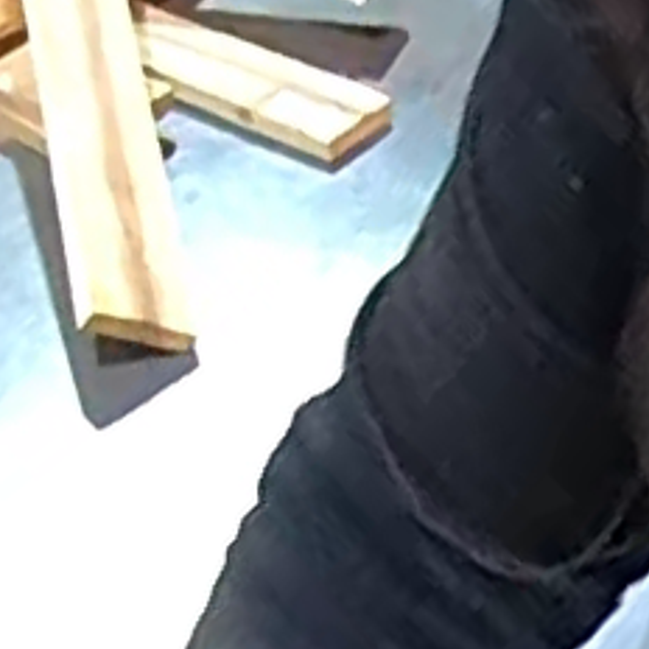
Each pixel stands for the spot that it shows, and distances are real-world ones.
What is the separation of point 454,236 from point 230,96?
0.63 meters

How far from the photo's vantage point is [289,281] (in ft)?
2.69

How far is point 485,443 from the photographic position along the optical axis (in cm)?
32.3

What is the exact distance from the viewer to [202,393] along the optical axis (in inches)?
30.17

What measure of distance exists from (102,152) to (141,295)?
85 millimetres

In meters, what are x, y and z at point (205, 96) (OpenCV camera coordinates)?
(-0.069, -0.133, 0.924)

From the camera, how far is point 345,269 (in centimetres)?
83.6

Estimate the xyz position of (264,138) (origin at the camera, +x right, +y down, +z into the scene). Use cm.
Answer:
(-3.5, -10.8, 92.1)

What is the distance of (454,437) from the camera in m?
0.33

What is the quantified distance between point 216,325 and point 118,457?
0.303 feet

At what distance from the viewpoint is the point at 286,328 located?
0.80 meters

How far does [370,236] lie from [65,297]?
19.0cm

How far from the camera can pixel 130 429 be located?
2.436ft

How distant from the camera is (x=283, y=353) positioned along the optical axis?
79.2cm

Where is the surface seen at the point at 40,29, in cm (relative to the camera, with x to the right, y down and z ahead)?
(-14.9, -15.5, 82.8)

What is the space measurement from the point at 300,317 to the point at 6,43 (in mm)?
288

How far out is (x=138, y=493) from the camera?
0.72 m
